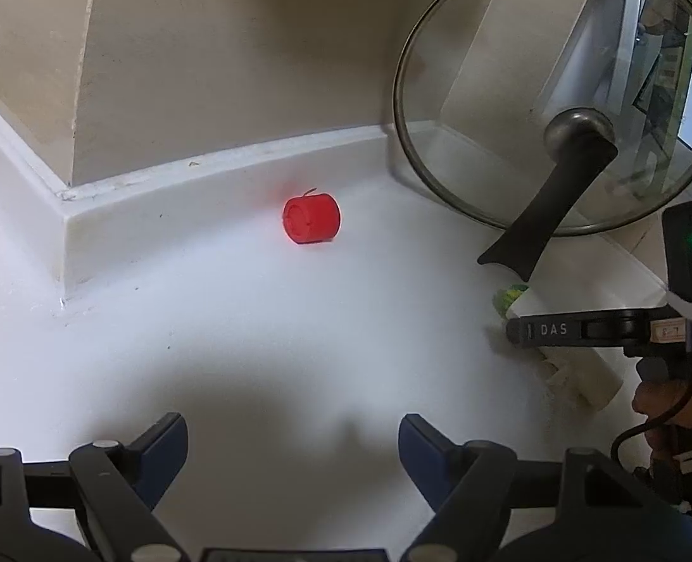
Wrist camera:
Input: For this image, determine the depth of the red cap at (311, 218). Reply in plain English.
Output: I'd estimate 32.6 centimetres.
Input: Please determine how far apart point (215, 431) and the red cap at (311, 218) are. Reply in plain English.
Output: approx 17.3 centimetres
Input: depth check: point (303, 473) vs point (651, 94), which is farther
Reply in plain English.
Output: The farther one is point (651, 94).
Input: Taking depth into account, what's the distance between point (651, 94) and point (401, 6)? Reply in plain English.
Output: It comes to 34.6 centimetres.
Input: Which is closer: point (69, 396), point (395, 245)? Reply in plain English.
Output: Going with point (69, 396).
